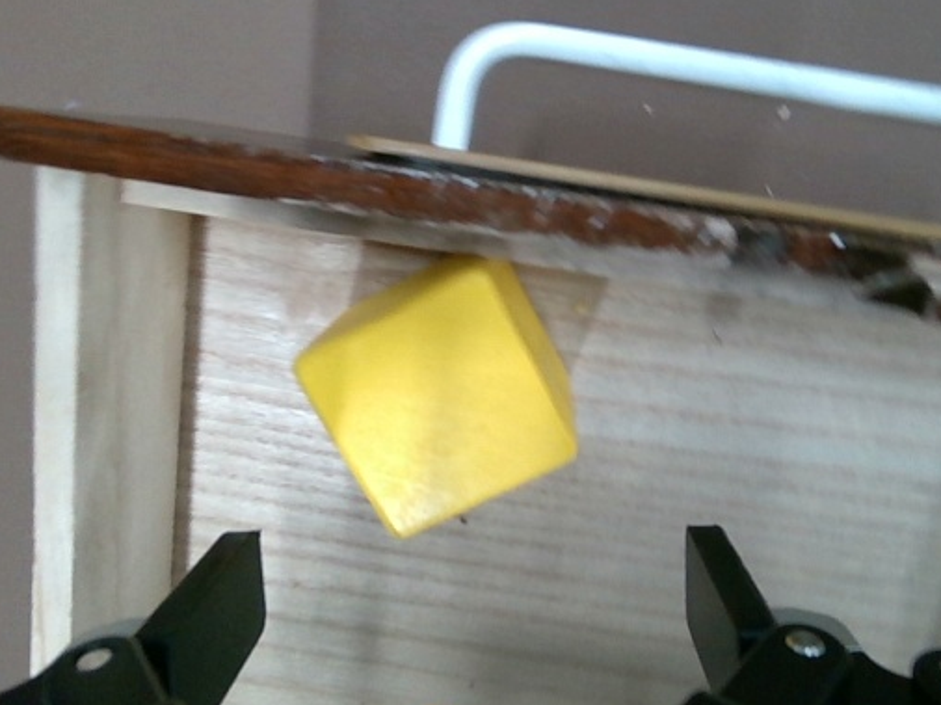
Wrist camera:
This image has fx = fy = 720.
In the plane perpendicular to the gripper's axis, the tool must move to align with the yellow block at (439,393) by 0.7 cm left and 3.6 cm up.
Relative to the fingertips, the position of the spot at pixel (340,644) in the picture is lower.
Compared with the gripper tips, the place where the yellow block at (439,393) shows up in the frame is higher.
